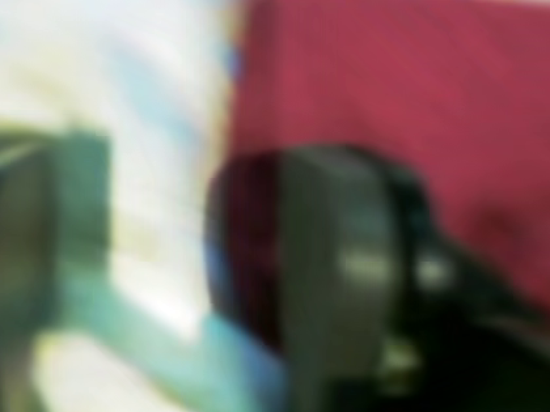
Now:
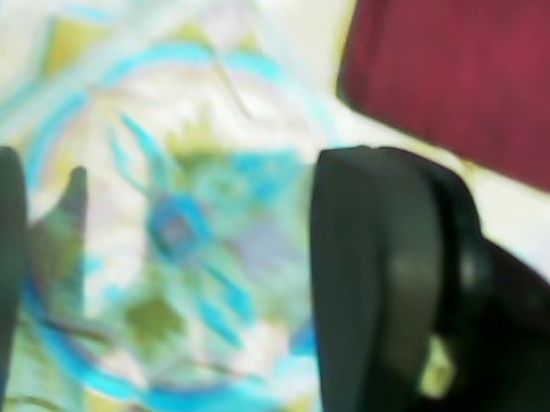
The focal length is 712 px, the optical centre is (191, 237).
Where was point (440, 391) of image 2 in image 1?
on the gripper
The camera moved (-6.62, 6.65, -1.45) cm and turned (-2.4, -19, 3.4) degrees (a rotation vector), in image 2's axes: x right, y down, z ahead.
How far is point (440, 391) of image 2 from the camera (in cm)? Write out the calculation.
Match in image 1: it moves with the camera, so can't triangulate
Depth ~ 8.4 cm
